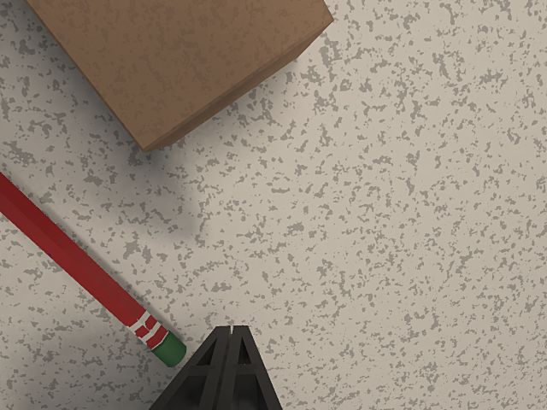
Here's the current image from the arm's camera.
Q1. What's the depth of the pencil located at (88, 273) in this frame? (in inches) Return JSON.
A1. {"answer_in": 4.7}

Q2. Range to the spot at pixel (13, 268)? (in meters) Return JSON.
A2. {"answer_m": 0.126}

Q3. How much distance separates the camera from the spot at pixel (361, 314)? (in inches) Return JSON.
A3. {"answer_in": 5.9}

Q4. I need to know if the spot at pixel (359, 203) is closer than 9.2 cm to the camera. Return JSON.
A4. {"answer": false}

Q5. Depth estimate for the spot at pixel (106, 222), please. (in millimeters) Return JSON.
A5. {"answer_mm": 126}

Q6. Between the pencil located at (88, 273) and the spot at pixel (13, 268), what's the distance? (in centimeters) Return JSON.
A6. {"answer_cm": 3.3}

